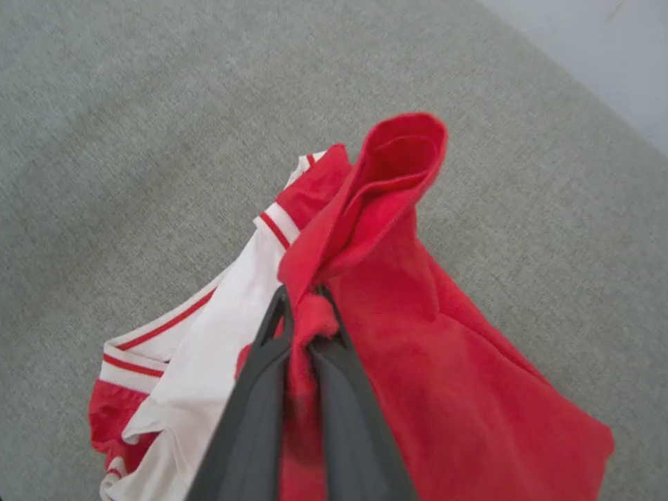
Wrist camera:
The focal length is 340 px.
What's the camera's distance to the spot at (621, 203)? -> I'd say 9.8 in.
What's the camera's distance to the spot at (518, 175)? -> I'd say 9.3 in.
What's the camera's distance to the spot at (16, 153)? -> I'd say 7.4 in.
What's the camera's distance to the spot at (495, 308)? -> I'd say 8.0 in.
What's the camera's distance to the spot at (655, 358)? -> I'd say 8.5 in.
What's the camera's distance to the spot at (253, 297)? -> I'd say 6.8 in.
